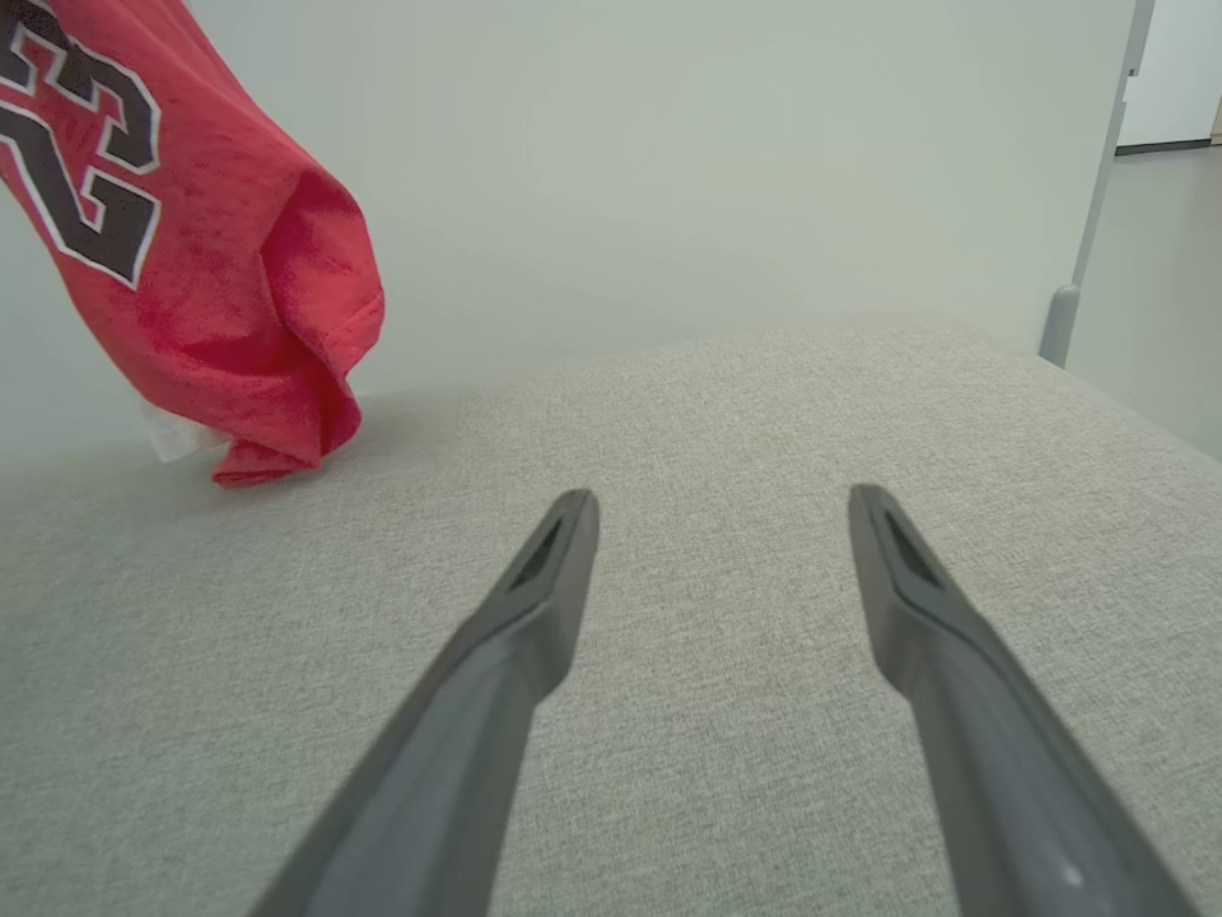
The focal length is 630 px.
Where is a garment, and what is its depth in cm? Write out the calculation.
Location: (199, 227)
Edges: (68, 288), (268, 119)
Span in the image = √((268 − 68)² + (288 − 119)²) = 262 px
Actual span ≈ 10.6 cm
Depth = focal length × actual span ÷ span in the image = 630 × 10.6 ÷ 262 = 25.5 cm
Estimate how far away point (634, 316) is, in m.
0.754
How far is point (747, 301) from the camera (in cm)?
77.6
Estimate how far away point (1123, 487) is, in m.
0.296
